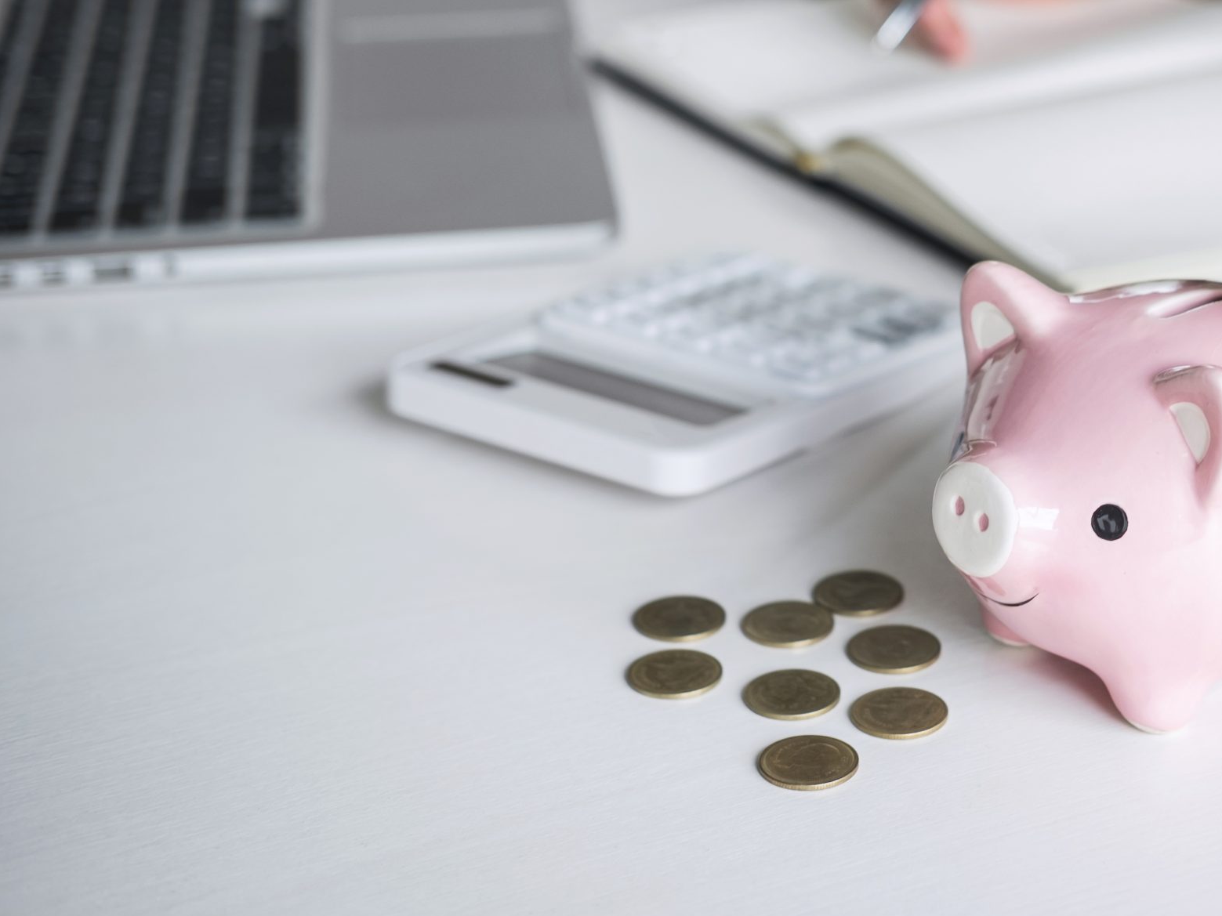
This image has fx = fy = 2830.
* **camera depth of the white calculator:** 721 mm
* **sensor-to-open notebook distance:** 830 mm
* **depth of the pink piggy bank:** 603 mm
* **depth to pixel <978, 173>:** 801 mm
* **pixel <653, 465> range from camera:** 684 mm
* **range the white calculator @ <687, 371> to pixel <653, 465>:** 43 mm
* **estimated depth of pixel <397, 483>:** 693 mm
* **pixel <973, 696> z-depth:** 630 mm
